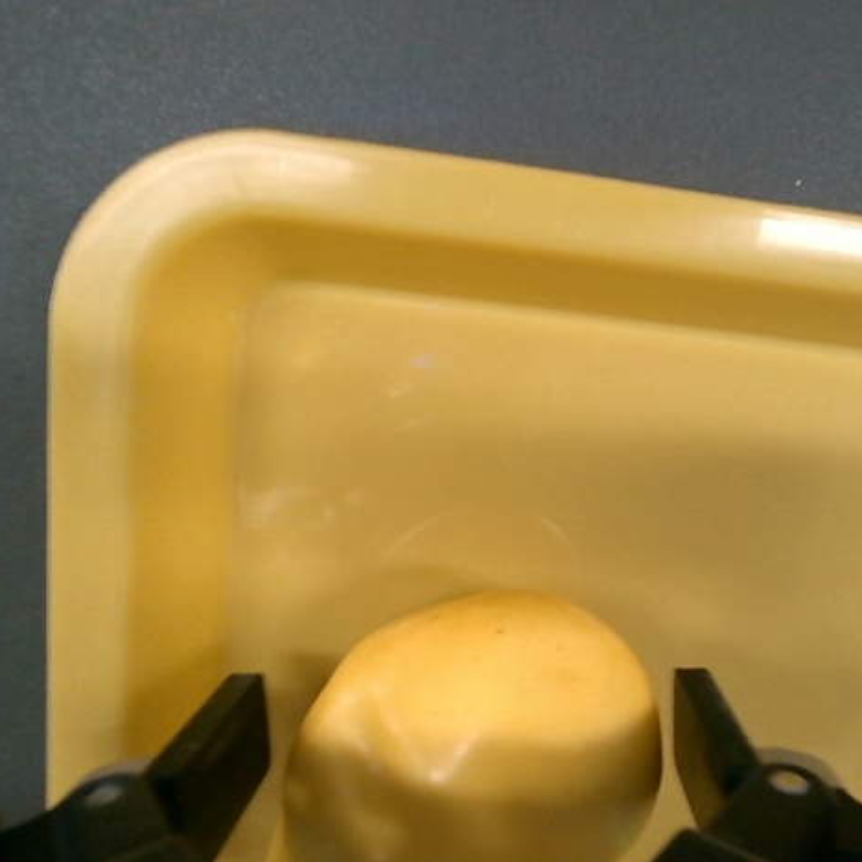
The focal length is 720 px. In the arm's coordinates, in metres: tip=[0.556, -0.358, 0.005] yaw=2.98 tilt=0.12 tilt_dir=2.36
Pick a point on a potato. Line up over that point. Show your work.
Potato: at (476, 735)
Spot straight below the gripper: (472, 719)
Error right in the picture ~ 0.000 m
Error up in the picture ~ 0.017 m, ignoring height (the point only appears below the landing spot because of the viewpoint)
Picture right, in the arm's axes = (cos(yaw), sin(yaw)) = (cos(2.98), sin(2.98)) = (-0.987, 0.161)
Picture up, in the arm's axes = (-sin(yaw), cos(yaw)) = (-0.161, -0.987)
Move = error right * picture right + error up * picture up = 0.000 * (-0.987, 0.161) + 0.017 * (-0.161, -0.987) = (-0.003, -0.017) m
Target = tip + move = (0.556, -0.358) + (-0.003, -0.017) = (0.553, -0.375) m
Length of the move = sqrt((-0.003)**2 + (-0.017)**2) = 0.017 m
Already lined up (within 0.02 m)? 0.017 < 0.02, so yes
